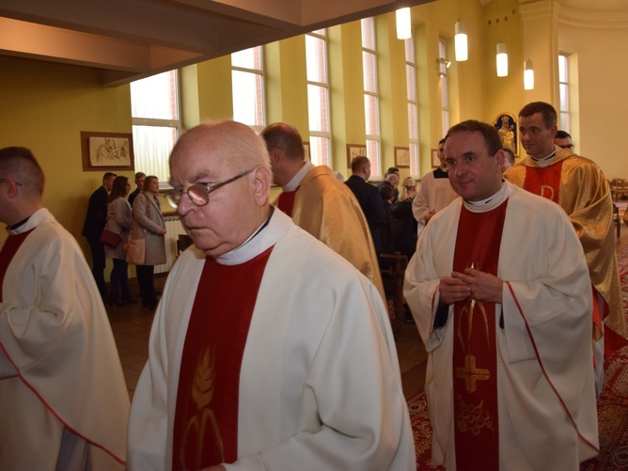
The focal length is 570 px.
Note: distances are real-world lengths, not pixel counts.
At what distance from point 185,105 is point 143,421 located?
8.67 meters

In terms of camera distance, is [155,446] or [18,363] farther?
[18,363]

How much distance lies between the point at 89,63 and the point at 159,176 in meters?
2.95

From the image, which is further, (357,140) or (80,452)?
(357,140)

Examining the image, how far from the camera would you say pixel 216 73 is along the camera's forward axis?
32.7 feet

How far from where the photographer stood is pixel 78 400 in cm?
263

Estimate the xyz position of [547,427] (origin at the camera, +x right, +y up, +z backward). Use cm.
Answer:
(100, -82, -242)

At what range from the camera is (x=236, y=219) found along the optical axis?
5.12ft

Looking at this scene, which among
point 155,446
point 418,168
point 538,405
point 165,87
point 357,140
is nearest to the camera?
point 155,446

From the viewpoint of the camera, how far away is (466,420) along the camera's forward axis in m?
2.60

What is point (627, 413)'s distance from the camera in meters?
3.83

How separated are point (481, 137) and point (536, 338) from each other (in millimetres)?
910

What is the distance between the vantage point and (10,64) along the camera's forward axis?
754 cm

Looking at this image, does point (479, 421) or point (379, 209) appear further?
point (379, 209)

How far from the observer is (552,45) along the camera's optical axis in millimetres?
17772

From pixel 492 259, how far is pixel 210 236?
5.03 ft

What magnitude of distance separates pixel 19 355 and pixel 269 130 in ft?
5.57

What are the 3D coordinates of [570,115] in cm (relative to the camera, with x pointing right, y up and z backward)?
(930, 437, -2049)

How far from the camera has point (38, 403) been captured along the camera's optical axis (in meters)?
2.65

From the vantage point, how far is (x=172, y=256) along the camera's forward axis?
9.55m

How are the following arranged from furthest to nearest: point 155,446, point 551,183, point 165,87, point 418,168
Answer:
1. point 418,168
2. point 165,87
3. point 551,183
4. point 155,446

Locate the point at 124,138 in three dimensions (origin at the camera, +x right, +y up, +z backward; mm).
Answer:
(-2946, 1507, -8907)

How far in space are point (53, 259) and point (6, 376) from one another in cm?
57
